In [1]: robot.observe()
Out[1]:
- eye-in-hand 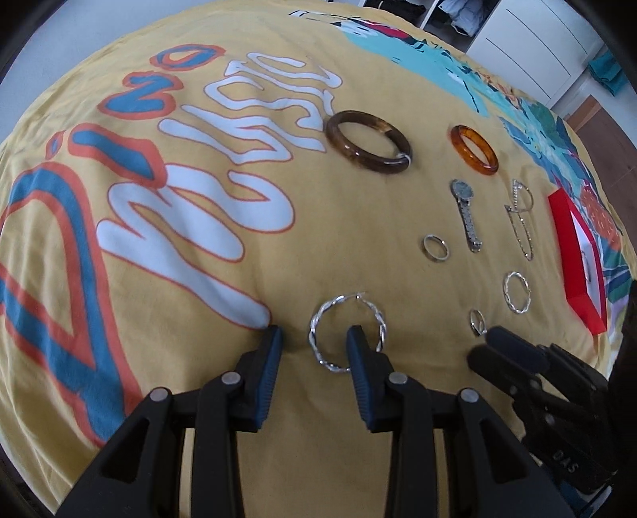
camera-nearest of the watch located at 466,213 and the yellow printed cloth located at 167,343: The yellow printed cloth.
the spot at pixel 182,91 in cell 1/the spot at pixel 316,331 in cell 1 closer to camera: The spot at pixel 316,331 in cell 1.
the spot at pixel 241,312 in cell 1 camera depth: 103 mm.
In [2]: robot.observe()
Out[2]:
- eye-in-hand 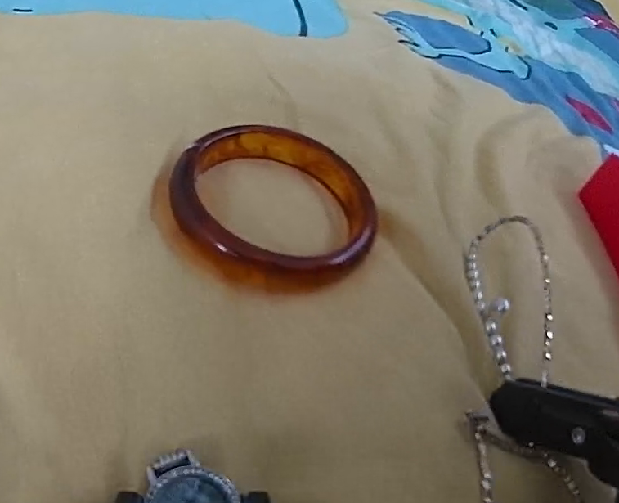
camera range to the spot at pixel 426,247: 195 mm.
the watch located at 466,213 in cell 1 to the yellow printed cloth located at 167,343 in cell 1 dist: 228 mm.
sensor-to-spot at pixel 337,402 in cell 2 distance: 139 mm.
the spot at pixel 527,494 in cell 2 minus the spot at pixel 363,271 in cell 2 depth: -35 mm.
